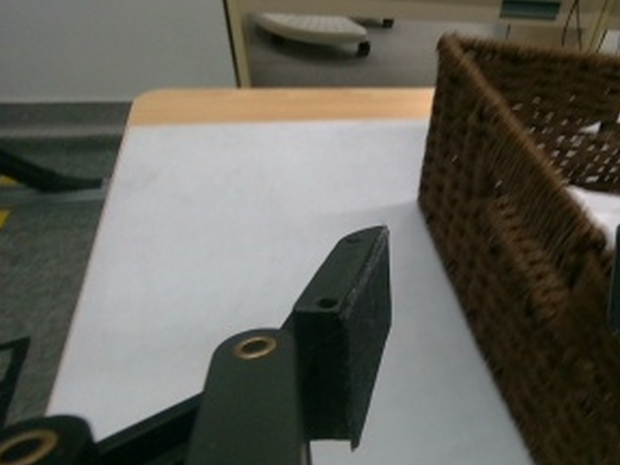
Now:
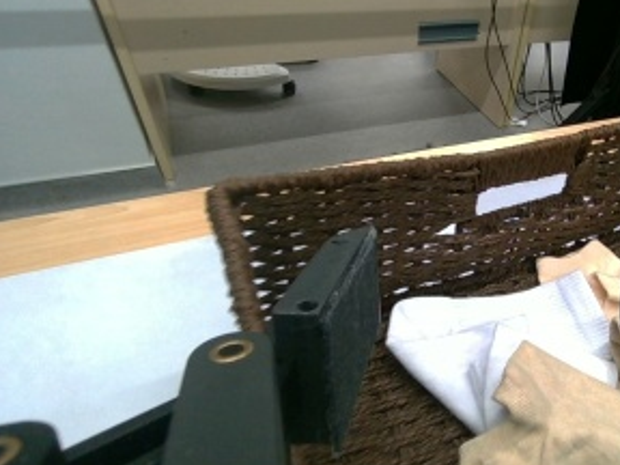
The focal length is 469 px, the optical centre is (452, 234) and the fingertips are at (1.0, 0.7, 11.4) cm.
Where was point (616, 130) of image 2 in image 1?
out of view
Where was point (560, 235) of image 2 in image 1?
out of view
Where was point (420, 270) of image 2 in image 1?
[564, 160]
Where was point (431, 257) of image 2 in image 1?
[576, 149]
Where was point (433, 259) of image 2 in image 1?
[577, 152]
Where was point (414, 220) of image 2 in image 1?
[571, 110]
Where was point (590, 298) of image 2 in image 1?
out of view
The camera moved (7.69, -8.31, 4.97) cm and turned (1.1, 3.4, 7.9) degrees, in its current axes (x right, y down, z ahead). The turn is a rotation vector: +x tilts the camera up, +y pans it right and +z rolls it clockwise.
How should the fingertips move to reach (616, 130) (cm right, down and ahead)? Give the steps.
Same point in image 1: out of view, so can't triangulate
Depth ≈ 32.9 cm
Right of the camera = (x − centre x) × depth ÷ focal length = (616 − 452) × 32.9 ÷ 469 = 11.5 cm
Down from the camera = (y − centre y) × depth ÷ focal length = (130 − 234) × 32.9 ÷ 469 = -7.3 cm
From the fingertips = (right, down, depth) − fingertips = (11.5, -7.3, 32.9) − (1.0, 0.7, 11.4) = (10.5, -8.0, 21.5) cm
Would closing now pinch that exact spot? no
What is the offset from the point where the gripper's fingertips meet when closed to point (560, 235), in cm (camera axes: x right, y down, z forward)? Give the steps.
Same point in image 1: out of view, so can't triangulate
Depth ≈ 36.3 cm
Right of the camera = (x − centre x) × depth ÷ focal length = (560 − 452) × 36.3 ÷ 469 = 8.4 cm
Down from the camera = (y − centre y) × depth ÷ focal length = (235 − 234) × 36.3 ÷ 469 = 0.1 cm
From the fingertips = (right, down, depth) − fingertips = (8.4, 0.1, 36.3) − (1.0, 0.7, 11.4) = (7.4, -0.6, 24.9) cm
Would closing now pinch that exact spot? no
